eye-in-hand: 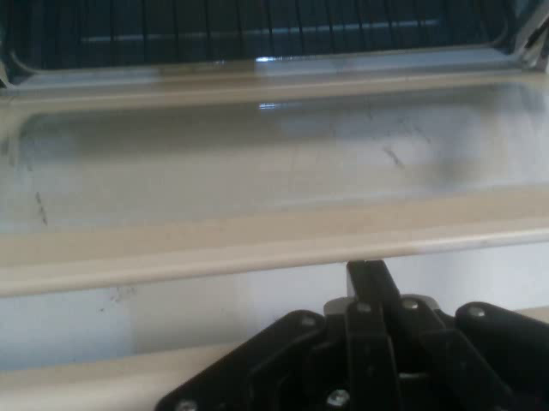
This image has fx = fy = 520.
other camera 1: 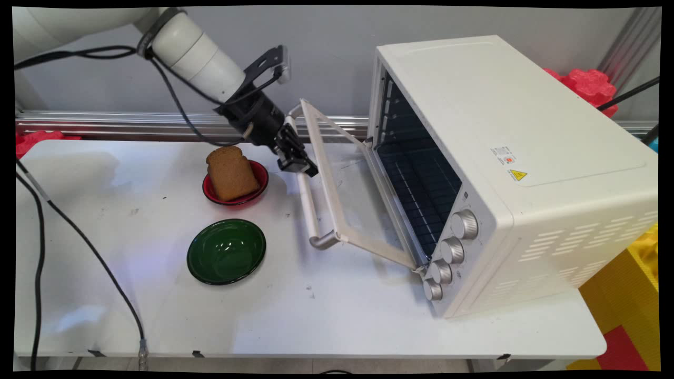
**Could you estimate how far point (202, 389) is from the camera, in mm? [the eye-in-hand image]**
106 millimetres

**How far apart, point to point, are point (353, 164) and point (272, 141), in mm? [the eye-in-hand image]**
68 millimetres

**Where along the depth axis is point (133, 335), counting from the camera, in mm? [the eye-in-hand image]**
364 millimetres

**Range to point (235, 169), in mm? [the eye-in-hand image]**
409 millimetres

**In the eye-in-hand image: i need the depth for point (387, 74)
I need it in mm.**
409 millimetres

